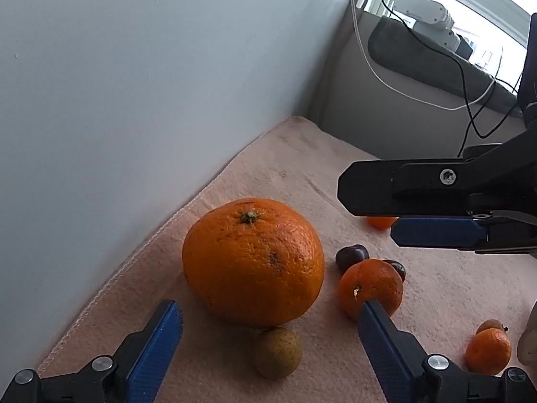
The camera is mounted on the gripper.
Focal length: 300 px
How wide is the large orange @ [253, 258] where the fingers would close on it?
Maybe 6.9 cm.
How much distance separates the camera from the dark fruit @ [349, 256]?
I'd estimate 20.0 cm.
